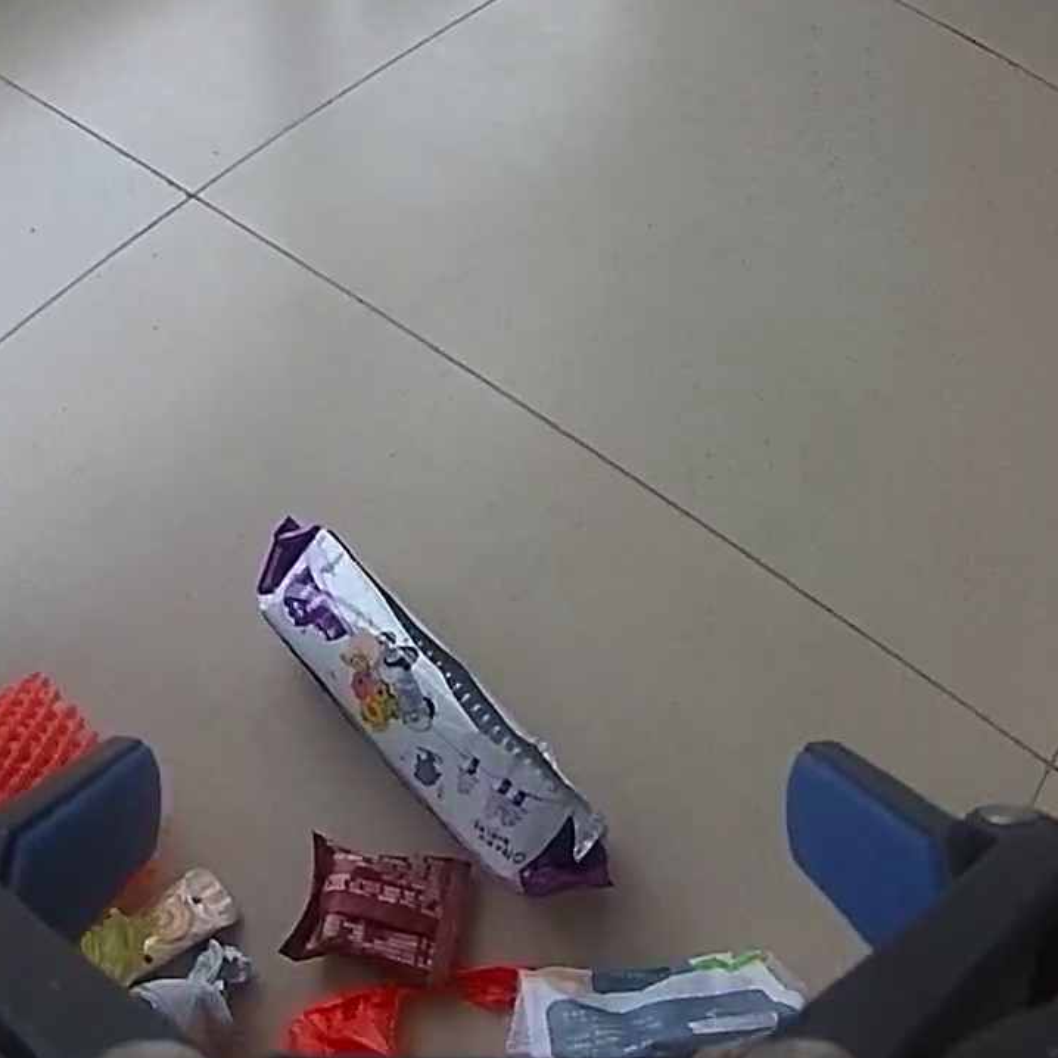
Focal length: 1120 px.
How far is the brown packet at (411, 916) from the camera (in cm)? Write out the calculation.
True size: about 6.5 cm
Edge pixels: (310, 894), (469, 930)
Apparent size = sqrt((469 - 310)^2 + (930 - 894)^2) = 163 px
Depth = focal length * true size / apparent size = 1120 * 6.5 / 163 = 44.7 cm
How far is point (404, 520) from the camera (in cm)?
54.8
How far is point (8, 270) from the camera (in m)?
0.636
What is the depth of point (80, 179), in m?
0.685
